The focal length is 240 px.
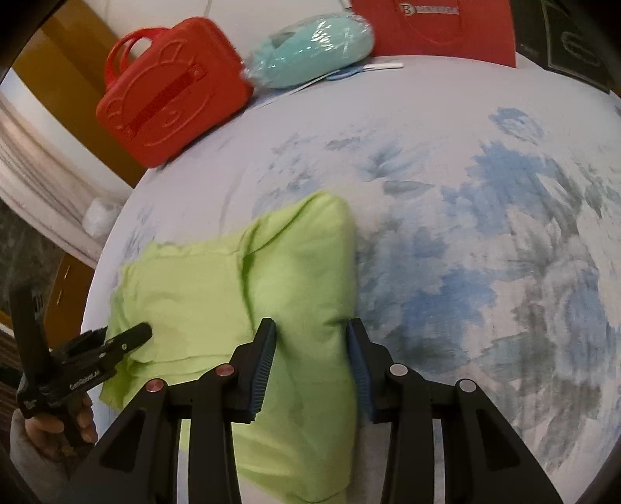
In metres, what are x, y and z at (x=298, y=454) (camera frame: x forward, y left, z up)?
(0.102, 0.006, -0.106)

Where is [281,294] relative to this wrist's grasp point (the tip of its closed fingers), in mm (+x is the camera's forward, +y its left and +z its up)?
(4, 17, 19)

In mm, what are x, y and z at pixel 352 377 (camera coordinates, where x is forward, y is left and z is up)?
(110, -22, -57)

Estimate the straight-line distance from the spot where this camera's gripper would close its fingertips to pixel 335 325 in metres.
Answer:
0.016

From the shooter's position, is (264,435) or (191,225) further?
(191,225)

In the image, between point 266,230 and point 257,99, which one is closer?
point 266,230

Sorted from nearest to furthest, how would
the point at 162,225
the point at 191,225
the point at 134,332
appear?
the point at 134,332, the point at 191,225, the point at 162,225

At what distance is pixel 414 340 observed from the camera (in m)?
0.113

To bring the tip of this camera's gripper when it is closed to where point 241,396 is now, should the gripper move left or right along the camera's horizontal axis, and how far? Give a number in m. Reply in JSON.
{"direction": "left", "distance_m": 0.024}

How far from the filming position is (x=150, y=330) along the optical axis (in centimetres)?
17.5

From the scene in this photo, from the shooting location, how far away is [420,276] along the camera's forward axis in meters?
0.127

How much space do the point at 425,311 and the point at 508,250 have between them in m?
0.067

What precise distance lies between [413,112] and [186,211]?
0.294 m

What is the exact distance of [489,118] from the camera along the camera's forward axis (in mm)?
150

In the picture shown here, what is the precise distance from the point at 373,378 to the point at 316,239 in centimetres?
8.6

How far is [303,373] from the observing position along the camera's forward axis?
11.7cm

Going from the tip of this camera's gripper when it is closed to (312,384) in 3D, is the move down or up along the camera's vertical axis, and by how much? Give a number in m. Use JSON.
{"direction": "down", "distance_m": 0.026}

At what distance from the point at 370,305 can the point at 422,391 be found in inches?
2.74

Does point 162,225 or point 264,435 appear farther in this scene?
point 162,225

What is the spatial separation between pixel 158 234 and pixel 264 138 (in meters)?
0.197

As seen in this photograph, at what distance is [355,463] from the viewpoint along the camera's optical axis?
0.307 feet

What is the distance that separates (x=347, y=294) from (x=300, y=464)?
10.3 centimetres

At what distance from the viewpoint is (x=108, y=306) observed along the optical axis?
0.290 m

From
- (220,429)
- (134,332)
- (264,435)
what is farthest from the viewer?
(134,332)

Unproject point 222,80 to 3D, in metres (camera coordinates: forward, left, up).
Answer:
(0.297, 0.145, 0.310)

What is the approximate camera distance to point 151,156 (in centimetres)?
38.5

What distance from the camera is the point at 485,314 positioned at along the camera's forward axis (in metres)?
0.101
